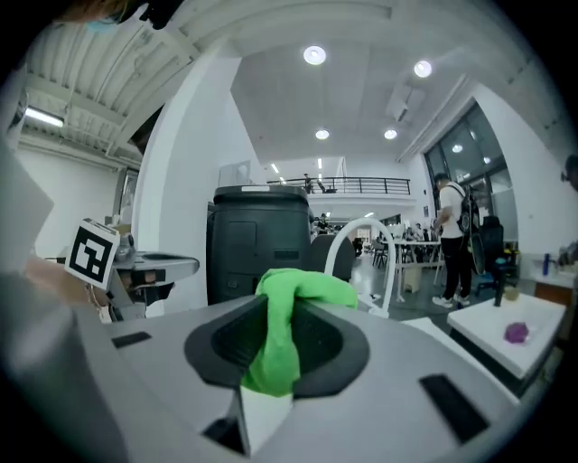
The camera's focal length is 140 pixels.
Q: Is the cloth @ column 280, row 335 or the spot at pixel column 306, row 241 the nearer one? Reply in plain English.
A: Should be the cloth @ column 280, row 335.
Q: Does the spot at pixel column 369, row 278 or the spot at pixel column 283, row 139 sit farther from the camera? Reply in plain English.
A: The spot at pixel column 283, row 139, it's more distant.
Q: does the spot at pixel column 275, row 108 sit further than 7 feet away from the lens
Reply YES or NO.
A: YES
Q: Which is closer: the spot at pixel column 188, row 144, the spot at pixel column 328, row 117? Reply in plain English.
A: The closer one is the spot at pixel column 188, row 144.
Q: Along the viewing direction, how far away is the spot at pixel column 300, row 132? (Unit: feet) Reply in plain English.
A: The camera is 14 feet from the spot at pixel column 300, row 132.
